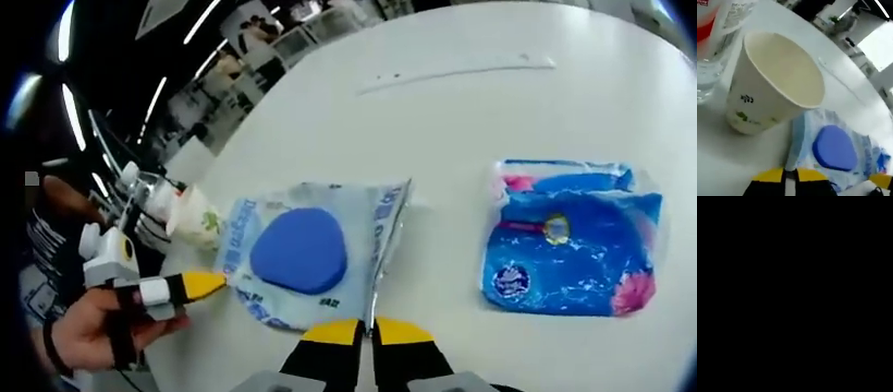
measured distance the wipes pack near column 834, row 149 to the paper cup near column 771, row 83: 15.5 cm.
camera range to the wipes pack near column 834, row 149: 17.1 cm.
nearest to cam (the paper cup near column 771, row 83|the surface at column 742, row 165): The paper cup near column 771, row 83.
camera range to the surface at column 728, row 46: 7.2 cm.
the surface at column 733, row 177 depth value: 8.5 cm.
